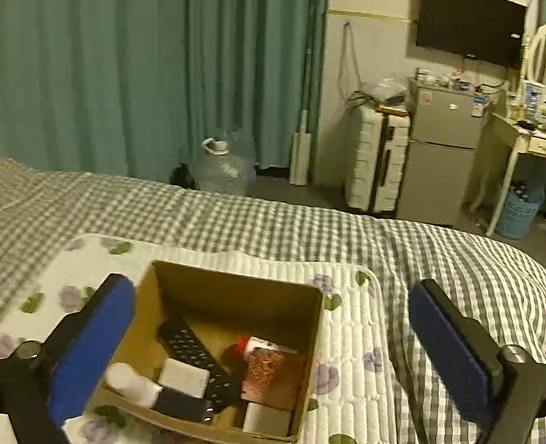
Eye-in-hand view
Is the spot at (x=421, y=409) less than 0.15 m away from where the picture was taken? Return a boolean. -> false
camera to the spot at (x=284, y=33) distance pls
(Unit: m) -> roughly 1.96 m
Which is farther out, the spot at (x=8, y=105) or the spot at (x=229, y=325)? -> the spot at (x=8, y=105)
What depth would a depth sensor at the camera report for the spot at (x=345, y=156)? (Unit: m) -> roughly 2.23 m
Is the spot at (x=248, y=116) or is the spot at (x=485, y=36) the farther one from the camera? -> the spot at (x=248, y=116)
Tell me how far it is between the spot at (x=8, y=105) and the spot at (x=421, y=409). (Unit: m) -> roughly 1.34 m
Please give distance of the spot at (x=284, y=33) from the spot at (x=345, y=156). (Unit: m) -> roughly 0.90 m
